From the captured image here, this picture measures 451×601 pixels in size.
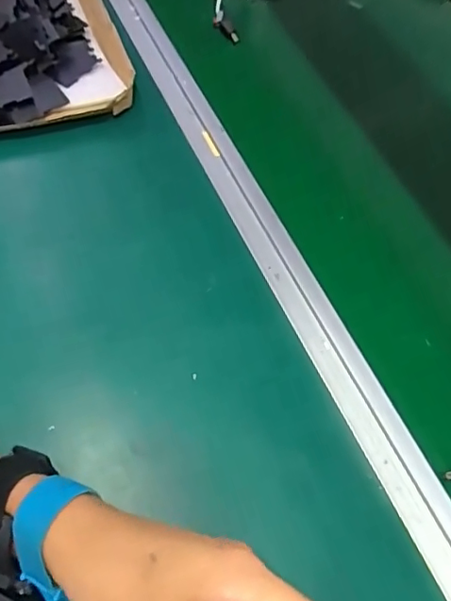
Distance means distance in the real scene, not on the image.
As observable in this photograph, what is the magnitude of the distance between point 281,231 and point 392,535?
26.7 cm

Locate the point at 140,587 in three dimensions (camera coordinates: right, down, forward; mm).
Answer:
(-35, 119, 213)

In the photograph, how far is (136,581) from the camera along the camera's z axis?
214 mm

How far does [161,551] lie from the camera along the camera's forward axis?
0.224 metres

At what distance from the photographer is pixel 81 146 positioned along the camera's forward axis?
1.664 feet

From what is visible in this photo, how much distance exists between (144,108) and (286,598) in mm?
461

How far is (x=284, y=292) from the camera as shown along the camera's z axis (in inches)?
17.56

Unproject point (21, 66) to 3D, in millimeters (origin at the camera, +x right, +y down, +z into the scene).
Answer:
(-192, -217, 499)

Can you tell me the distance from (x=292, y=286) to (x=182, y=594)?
0.285m

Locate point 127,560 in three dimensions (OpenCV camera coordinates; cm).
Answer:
(-4.1, 11.0, 21.8)

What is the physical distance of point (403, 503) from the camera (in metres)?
0.358

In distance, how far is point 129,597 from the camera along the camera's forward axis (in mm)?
211

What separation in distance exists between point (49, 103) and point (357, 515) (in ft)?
1.452

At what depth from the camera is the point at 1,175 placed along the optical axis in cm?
47.9

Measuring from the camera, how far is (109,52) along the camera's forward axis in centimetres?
54.8

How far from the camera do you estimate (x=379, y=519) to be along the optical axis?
0.338 meters

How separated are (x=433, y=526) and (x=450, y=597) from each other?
0.045 metres

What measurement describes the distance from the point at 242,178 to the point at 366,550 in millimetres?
330
